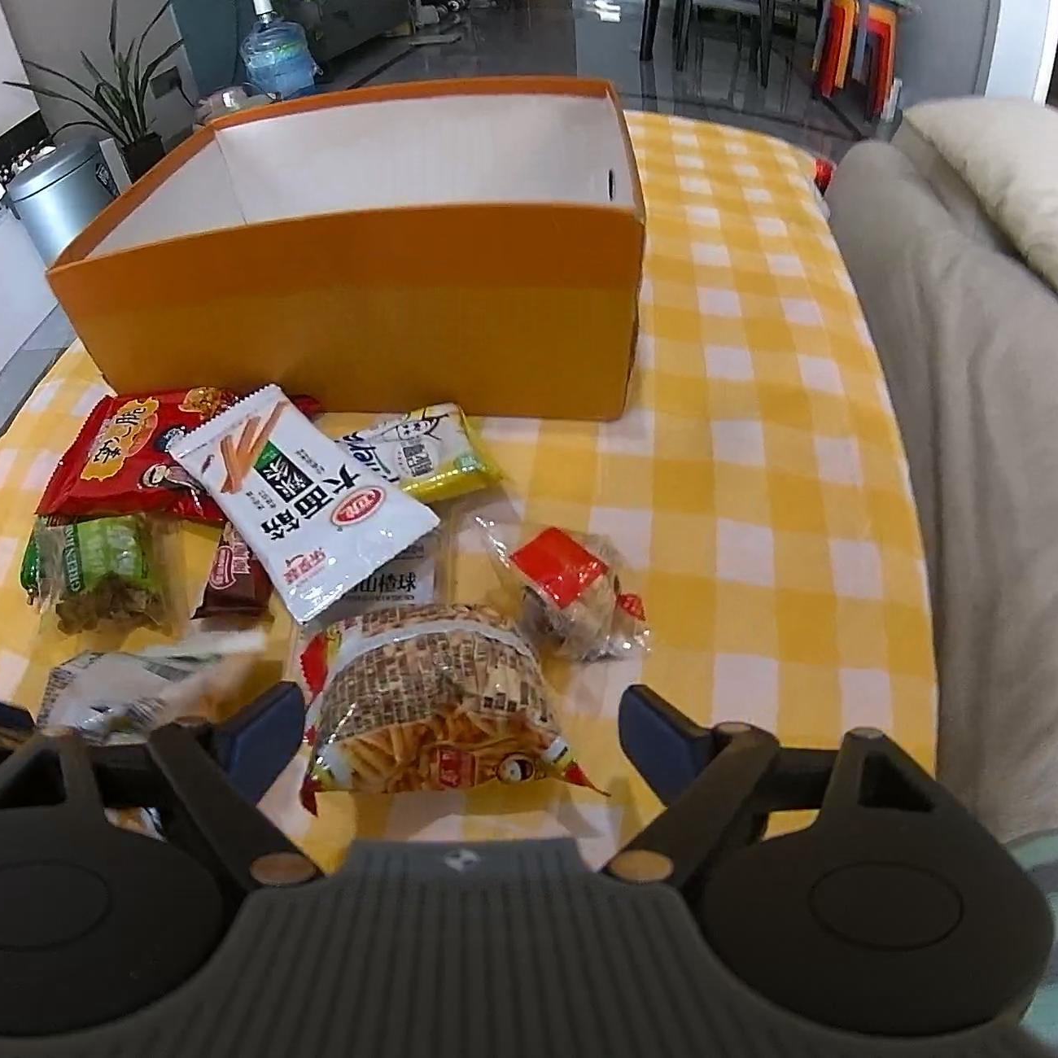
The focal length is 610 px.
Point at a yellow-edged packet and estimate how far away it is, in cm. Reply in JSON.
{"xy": [425, 461], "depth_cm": 25.2}
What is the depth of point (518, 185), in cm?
37.7
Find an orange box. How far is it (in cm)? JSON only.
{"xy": [392, 318], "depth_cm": 25.2}
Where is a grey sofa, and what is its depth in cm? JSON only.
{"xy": [978, 489], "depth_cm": 34.7}
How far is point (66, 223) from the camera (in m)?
1.009
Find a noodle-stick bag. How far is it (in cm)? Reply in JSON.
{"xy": [441, 709], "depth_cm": 16.2}
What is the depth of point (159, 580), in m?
0.251
